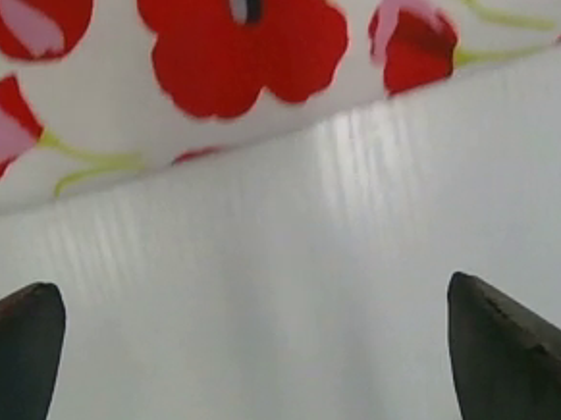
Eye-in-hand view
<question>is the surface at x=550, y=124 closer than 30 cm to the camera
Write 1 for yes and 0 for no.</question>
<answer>1</answer>
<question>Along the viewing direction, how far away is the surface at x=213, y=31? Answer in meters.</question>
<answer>Approx. 0.219 m</answer>
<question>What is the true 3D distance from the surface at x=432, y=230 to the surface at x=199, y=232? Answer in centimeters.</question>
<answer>Approx. 7.6 cm</answer>
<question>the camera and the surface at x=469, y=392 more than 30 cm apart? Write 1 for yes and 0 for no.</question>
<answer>0</answer>
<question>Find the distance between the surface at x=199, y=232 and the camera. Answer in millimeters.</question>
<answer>Approx. 243 mm</answer>
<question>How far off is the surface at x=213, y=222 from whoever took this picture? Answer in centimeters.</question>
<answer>Approx. 24.2 cm</answer>
